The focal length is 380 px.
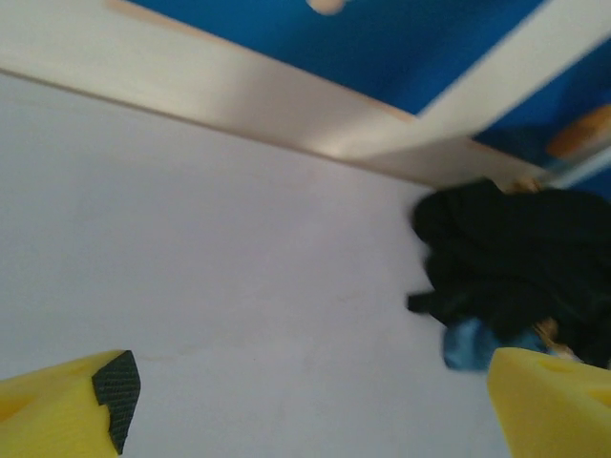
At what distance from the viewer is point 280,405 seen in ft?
1.239

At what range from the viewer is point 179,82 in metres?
0.436

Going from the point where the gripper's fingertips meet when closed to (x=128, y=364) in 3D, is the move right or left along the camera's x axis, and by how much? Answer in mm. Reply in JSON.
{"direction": "left", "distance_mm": 45}

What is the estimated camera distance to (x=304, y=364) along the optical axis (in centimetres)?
41.3

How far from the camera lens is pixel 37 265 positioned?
12.59 inches

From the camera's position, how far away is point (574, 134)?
2.141 ft

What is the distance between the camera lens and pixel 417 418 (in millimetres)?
464

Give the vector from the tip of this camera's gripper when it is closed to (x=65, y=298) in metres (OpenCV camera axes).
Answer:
(-0.209, 0.025, 0.227)

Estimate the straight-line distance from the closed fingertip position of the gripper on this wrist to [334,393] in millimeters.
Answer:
358

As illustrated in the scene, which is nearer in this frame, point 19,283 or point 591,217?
point 19,283

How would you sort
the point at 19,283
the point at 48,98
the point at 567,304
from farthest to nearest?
the point at 567,304, the point at 48,98, the point at 19,283

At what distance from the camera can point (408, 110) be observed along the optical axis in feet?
1.768

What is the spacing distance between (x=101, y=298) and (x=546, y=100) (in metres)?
0.646

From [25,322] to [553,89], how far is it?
694 millimetres

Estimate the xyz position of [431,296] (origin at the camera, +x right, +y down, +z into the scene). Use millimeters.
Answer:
(184, 100, 552)

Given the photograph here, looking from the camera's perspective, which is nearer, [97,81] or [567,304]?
[97,81]

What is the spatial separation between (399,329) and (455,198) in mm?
233

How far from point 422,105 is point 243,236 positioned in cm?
31.5

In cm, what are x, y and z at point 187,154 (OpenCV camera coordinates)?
(-14.4, -9.1, 45.7)

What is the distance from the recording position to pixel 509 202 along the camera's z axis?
0.576 metres

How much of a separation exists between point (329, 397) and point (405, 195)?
38.7 cm

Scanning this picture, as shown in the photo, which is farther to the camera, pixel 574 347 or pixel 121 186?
pixel 574 347

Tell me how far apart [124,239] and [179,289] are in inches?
2.88

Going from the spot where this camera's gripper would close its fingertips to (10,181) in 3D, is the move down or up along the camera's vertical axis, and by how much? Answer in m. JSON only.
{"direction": "up", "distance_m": 0.077}

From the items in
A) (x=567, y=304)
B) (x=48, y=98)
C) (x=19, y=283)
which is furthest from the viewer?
(x=567, y=304)

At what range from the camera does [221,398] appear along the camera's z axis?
0.351m

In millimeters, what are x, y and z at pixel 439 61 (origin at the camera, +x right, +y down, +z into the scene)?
(168, -209, 468)
